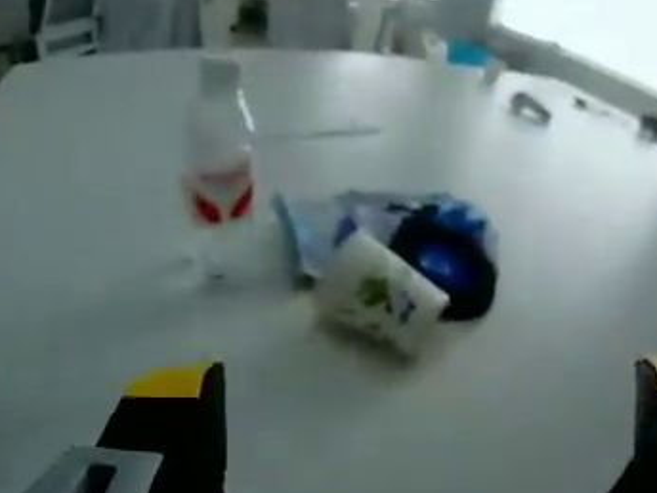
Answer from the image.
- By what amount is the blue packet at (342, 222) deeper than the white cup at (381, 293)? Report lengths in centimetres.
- About 13.4 cm.
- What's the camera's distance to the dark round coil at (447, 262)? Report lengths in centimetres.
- About 37.8 cm.
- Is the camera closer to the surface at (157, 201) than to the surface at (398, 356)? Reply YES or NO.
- NO.
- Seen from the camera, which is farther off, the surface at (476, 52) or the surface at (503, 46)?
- The surface at (503, 46).
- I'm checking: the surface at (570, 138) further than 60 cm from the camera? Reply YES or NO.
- YES.
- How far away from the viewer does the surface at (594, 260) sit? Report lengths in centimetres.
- About 43.1 cm.
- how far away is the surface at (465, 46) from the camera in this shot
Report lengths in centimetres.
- About 178.7 cm.
